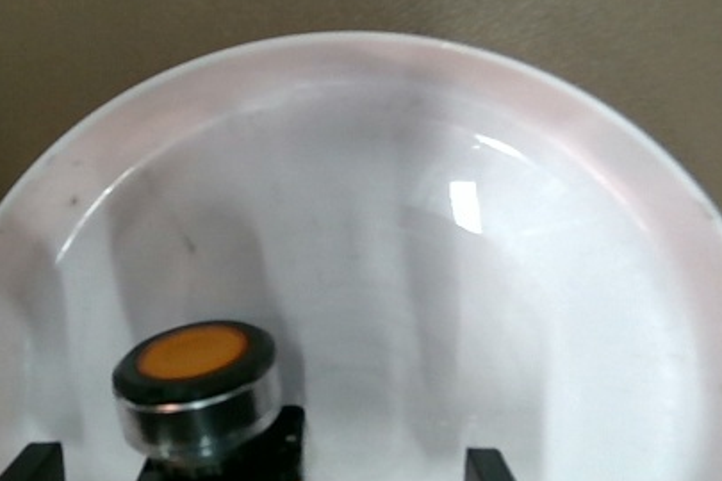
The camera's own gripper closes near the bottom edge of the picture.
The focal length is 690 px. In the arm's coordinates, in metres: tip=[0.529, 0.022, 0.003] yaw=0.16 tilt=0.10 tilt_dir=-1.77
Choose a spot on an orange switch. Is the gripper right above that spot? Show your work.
Orange switch: at (207, 471)
Spot straight below the gripper: (270, 465)
Gap right in the image: about -0.010 m
Gap up in the image: about 0.013 m
Image right, in the arm's axes = (cos(yaw), sin(yaw)) = (cos(0.16), sin(0.16)) = (0.987, 0.159)
Image up, in the arm's axes = (-sin(yaw), cos(yaw)) = (-0.159, 0.987)
Move = gap right * image right + gap up * image up = -0.010 * (0.987, 0.159) + 0.013 * (-0.159, 0.987) = (-0.012, 0.011) m
Target = tip + move = (0.529, 0.022) + (-0.012, 0.011) = (0.517, 0.033) m
Distance to move = sqrt((-0.012)^2 + 0.011^2) = 0.016 m
Lined up (within 0.02 m)? 0.016 < 0.02, so yes
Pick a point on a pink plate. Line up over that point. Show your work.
Pink plate: at (544, 246)
Spot straight below the gripper: (270, 465)
Gap right in the image: about 0.061 m
Gap up in the image: about 0.054 m
Image right, in the arm's axes = (cos(yaw), sin(yaw)) = (cos(0.16), sin(0.16)) = (0.987, 0.159)
Image up, in the arm's axes = (-sin(yaw), cos(yaw)) = (-0.159, 0.987)
Move = gap right * image right + gap up * image up = 0.061 * (0.987, 0.159) + 0.054 * (-0.159, 0.987) = (0.052, 0.063) m
Target = tip + move = (0.529, 0.022) + (0.052, 0.063) = (0.581, 0.085) m
Distance to move = sqrt(0.052^2 + 0.063^2) = 0.082 m
Lined up already (within 0.02 m)? 0.082 >= 0.02, so no
